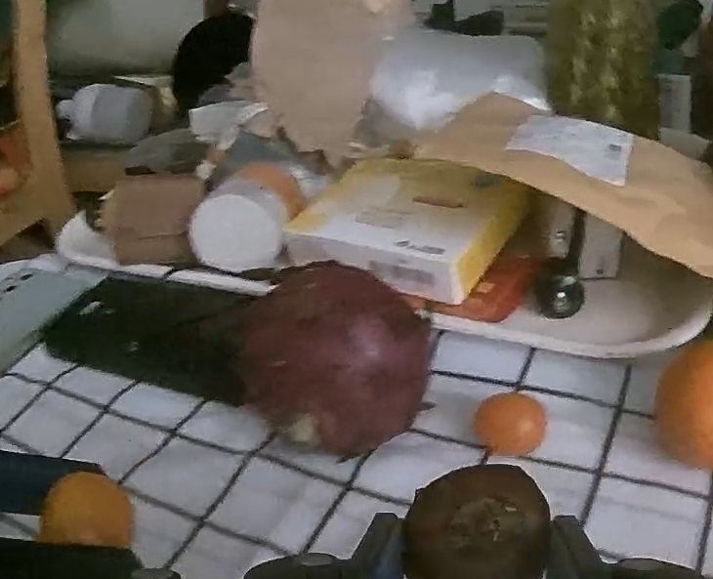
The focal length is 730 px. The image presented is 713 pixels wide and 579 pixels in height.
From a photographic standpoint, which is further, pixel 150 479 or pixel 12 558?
pixel 150 479

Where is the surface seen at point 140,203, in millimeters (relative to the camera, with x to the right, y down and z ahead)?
(-130, -52, 422)

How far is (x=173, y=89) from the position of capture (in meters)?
0.922

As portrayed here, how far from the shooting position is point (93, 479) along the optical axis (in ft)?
0.619

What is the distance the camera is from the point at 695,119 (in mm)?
653

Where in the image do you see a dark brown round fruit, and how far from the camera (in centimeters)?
[478,541], 12.9 centimeters

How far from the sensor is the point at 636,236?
30.0cm

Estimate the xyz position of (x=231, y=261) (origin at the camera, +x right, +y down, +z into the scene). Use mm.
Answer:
(-71, -17, 412)

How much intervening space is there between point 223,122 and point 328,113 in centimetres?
16.7

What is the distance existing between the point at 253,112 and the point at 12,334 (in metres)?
0.194

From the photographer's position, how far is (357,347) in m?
0.269

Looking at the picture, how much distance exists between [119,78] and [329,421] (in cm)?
83.7

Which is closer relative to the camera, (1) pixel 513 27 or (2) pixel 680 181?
(2) pixel 680 181

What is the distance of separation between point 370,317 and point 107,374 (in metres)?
0.174

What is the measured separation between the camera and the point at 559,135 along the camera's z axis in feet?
1.175

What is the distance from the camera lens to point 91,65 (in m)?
0.952

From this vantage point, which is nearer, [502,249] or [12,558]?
[12,558]

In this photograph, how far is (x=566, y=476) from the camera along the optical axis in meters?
0.273
